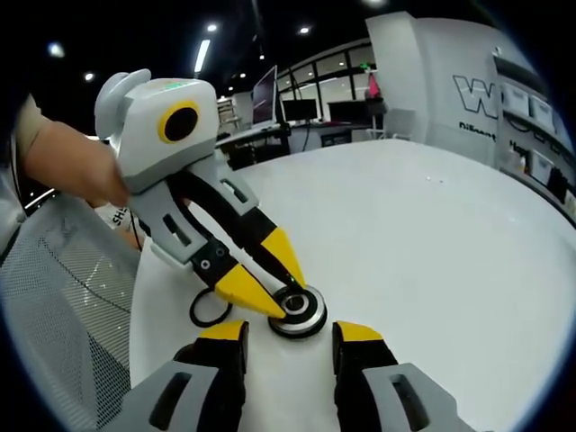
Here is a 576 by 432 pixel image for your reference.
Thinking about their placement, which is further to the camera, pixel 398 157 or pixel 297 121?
pixel 297 121

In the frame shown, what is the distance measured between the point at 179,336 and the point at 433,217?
0.340 metres

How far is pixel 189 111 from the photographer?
0.078 meters

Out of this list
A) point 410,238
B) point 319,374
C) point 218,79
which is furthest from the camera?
point 218,79

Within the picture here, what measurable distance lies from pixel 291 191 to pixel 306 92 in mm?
3787

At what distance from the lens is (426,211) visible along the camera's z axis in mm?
234

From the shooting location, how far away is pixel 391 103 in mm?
1570

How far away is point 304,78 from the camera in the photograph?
9.448ft

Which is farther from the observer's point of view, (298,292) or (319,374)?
(298,292)

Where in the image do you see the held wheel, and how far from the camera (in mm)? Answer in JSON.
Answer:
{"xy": [301, 310], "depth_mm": 122}

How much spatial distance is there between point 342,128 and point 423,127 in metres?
0.878

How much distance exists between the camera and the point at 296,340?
124mm

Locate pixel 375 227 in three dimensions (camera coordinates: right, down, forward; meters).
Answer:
(0.107, -0.002, 0.223)

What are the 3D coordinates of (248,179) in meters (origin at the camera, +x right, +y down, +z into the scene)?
(-0.099, -0.118, 0.438)

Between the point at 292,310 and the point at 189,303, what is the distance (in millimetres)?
108

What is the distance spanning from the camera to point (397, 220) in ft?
0.750

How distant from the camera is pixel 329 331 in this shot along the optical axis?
12.6cm

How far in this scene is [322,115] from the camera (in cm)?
290.4
